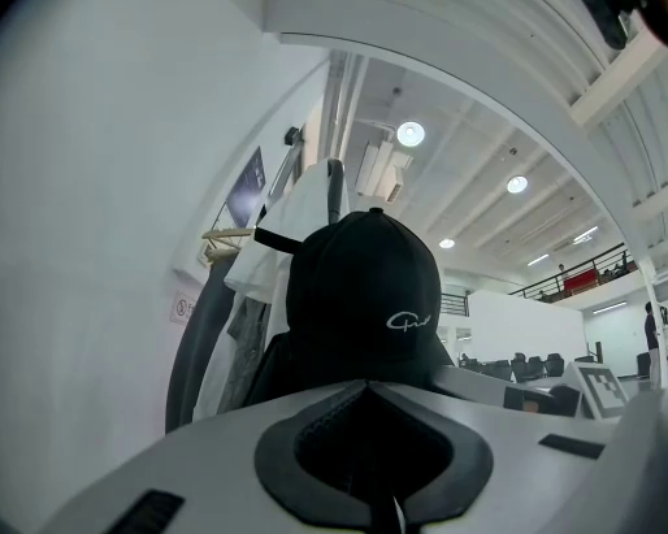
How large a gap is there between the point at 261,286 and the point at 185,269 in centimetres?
54.6

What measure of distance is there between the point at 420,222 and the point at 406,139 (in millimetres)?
3832

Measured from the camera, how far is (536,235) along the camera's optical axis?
5127 mm

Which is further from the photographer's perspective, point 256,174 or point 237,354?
point 256,174

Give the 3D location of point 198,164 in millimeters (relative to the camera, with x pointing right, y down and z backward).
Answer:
(-525, -396, -654)

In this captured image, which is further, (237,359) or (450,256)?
(450,256)

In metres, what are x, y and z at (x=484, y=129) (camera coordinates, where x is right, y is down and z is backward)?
(3.199, -3.234, -3.166)

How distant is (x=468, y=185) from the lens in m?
4.691

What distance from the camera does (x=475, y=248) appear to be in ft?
21.487

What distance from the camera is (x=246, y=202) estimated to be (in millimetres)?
1106

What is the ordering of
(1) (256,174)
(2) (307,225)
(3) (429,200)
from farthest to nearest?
1. (3) (429,200)
2. (1) (256,174)
3. (2) (307,225)

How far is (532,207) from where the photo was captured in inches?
173.36

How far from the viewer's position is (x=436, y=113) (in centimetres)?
318.7

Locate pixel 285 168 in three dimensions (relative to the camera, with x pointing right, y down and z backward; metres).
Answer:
(-0.738, -1.455, -2.772)

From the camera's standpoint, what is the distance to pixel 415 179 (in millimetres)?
5001

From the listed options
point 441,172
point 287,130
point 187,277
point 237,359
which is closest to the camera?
point 237,359

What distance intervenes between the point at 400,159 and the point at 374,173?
71.0 cm

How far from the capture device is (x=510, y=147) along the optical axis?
3253 millimetres

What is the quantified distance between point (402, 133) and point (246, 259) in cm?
408.6

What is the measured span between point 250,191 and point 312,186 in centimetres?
93.5

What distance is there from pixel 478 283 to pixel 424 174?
175.34 inches

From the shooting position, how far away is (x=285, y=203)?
1.276 ft

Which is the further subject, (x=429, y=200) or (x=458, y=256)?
(x=458, y=256)
